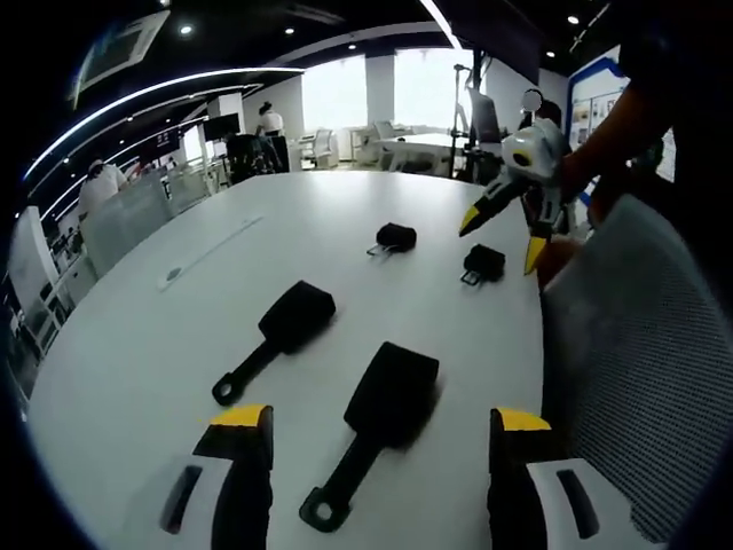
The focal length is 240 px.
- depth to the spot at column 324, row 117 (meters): 3.95
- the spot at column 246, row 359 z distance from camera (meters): 0.20
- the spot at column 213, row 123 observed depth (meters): 2.19
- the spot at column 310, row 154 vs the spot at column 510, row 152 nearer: spot at column 510, row 152
